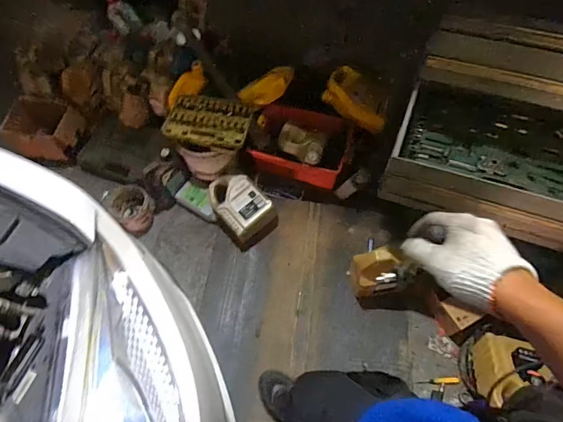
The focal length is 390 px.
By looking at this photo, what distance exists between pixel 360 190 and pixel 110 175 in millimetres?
1110

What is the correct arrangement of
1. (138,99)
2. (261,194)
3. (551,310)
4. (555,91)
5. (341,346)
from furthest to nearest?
(138,99)
(261,194)
(341,346)
(555,91)
(551,310)

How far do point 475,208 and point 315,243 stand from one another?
26.27 inches

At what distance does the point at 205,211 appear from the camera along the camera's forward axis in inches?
64.48

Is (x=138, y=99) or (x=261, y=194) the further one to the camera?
(x=138, y=99)

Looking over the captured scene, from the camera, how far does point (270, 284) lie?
5.048 ft

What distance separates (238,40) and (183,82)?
33.5 centimetres

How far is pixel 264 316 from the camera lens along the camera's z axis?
1476 millimetres

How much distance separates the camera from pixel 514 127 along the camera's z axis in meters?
1.176

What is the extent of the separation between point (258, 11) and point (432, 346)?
4.762ft

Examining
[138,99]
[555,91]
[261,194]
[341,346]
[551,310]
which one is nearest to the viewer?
[551,310]

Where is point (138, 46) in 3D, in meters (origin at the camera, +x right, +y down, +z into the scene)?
(-0.708, -0.816, 1.919)

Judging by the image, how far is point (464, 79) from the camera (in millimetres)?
1130

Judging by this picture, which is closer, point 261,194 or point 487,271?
point 487,271

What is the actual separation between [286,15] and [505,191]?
106.4 cm

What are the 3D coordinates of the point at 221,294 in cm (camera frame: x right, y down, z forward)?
(-23.7, 32.7, 153.0)

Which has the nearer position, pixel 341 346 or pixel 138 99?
pixel 341 346

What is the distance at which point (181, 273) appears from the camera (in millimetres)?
1559

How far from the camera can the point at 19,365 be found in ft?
1.798

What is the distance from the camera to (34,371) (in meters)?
0.541

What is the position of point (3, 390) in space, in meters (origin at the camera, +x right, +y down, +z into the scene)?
(-0.389, 0.251, 0.533)

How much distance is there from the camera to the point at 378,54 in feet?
4.923

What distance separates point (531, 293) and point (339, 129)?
1283mm
